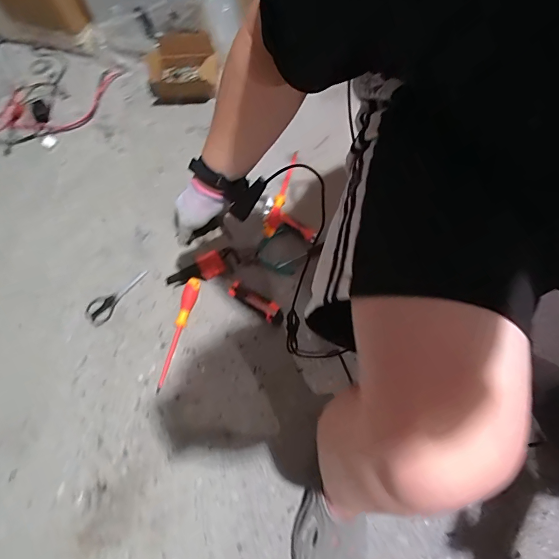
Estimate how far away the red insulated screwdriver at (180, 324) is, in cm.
84.4
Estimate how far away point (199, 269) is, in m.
0.881
